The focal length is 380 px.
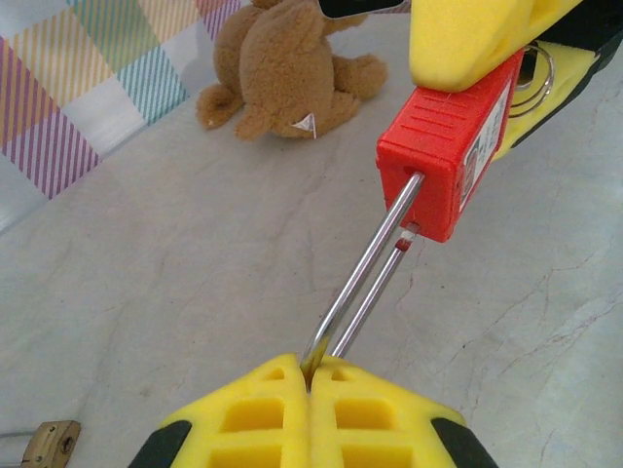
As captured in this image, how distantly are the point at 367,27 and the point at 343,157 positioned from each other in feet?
1.099

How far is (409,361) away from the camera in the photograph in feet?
0.761

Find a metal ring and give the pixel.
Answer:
[535, 73]

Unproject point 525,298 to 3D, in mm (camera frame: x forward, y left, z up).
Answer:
(239, -138, -40)

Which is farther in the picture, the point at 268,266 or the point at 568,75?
the point at 268,266

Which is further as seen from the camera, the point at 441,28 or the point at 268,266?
the point at 268,266

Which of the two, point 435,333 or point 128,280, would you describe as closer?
point 435,333

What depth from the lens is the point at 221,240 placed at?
0.353 m

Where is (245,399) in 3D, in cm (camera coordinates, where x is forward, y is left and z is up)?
(7.1, 1.1, -3.0)

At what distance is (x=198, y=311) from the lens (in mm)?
304

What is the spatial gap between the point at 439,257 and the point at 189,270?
0.210m

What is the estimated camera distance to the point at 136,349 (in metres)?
0.294

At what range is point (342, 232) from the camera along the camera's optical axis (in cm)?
31.9

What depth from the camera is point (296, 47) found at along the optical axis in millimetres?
362

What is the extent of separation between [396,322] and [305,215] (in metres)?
0.133

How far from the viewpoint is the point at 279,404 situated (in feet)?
0.229

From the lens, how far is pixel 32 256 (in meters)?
0.419

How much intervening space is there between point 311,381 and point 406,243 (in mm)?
55
